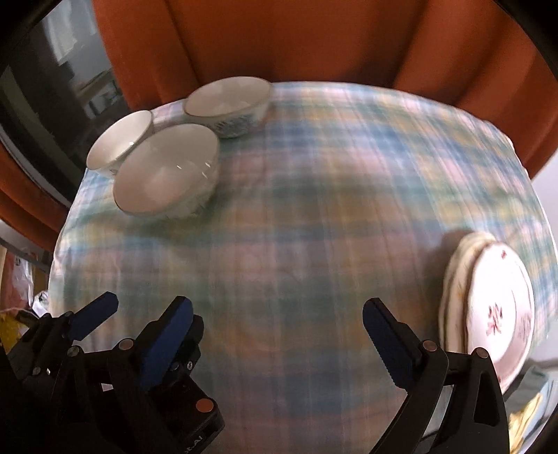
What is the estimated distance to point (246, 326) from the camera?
18.4 cm

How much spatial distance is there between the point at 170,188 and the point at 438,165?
398 millimetres

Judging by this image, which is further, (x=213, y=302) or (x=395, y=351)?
(x=213, y=302)

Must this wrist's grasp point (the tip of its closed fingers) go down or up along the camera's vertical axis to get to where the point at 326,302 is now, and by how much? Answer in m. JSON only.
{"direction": "down", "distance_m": 0.023}

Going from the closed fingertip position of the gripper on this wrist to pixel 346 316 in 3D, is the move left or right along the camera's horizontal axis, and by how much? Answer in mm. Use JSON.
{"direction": "right", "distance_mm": 64}

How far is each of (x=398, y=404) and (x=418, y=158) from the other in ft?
1.091

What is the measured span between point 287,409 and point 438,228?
26.7cm

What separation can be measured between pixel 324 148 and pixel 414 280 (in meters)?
0.203

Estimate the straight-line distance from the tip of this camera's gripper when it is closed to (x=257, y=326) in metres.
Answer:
0.072

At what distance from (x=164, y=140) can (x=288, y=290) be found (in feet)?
0.711

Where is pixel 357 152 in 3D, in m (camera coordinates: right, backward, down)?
(0.112, -0.268, -0.121)

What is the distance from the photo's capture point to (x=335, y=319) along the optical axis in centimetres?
18.4

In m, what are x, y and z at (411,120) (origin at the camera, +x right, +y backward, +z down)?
(0.260, -0.308, -0.229)

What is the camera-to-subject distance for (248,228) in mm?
225

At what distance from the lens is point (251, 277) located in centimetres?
20.3

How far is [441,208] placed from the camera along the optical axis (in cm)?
22.8

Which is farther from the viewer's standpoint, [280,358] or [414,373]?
[280,358]

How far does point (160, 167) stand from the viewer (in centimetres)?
22.0

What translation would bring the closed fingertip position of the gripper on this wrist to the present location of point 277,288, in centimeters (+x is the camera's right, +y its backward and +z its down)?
(-0.1, -6.9, 1.0)

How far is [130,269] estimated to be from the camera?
0.209 m

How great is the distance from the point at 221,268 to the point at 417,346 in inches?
7.15

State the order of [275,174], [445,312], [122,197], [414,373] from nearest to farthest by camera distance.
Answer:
[414,373] < [445,312] < [122,197] < [275,174]

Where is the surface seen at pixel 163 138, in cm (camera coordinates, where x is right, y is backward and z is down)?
(-13.3, -20.6, -11.8)

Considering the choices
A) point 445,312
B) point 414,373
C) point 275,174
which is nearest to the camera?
point 414,373

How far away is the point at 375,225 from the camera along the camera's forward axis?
222 millimetres

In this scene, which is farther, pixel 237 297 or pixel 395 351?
pixel 237 297

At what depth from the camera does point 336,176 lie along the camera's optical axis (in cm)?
25.0
